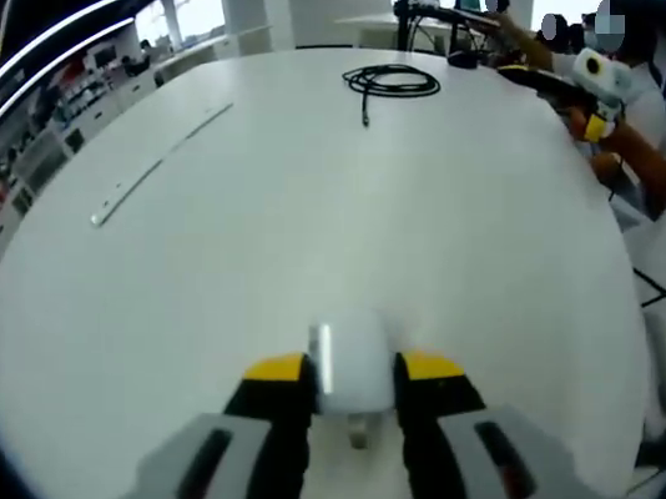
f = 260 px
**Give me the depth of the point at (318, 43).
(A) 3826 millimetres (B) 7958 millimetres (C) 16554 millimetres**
A

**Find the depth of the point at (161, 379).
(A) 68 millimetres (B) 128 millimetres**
B

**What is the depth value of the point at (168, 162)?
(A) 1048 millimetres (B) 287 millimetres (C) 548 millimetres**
B

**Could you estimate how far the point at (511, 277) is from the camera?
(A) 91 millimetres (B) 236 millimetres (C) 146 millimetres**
C

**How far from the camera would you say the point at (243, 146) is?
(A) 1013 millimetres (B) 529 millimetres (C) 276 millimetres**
C

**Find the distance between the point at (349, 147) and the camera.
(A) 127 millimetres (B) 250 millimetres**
B

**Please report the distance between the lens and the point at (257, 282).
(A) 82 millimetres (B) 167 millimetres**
B

